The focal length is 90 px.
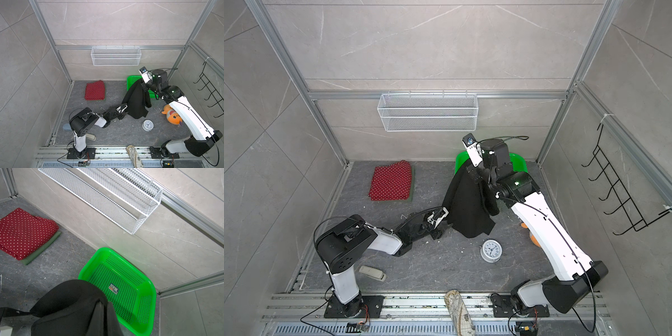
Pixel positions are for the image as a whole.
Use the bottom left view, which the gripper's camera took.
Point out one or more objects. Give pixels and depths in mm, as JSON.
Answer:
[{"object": "olive green skirt", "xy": [41, 251], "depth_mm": 439}]

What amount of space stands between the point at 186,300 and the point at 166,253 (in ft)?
0.860

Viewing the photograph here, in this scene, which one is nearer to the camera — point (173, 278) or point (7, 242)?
point (7, 242)

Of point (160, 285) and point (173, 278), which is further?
point (160, 285)

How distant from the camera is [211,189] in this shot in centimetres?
29.8

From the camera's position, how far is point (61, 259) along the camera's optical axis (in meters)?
0.476

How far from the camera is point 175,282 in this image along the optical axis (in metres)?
0.567

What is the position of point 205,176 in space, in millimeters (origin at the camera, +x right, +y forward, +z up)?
(262, 286, 199)

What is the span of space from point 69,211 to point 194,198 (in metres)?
0.548

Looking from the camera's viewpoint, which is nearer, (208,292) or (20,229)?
(20,229)

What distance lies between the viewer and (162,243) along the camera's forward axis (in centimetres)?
45.1

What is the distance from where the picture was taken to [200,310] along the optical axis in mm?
450

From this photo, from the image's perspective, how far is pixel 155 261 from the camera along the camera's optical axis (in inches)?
20.78

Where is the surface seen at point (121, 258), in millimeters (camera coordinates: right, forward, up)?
(47, 523, -35)

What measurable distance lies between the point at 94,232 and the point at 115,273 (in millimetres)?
259

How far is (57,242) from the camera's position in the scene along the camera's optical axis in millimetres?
514

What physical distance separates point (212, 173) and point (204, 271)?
37.3cm

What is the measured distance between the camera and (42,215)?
0.558 meters
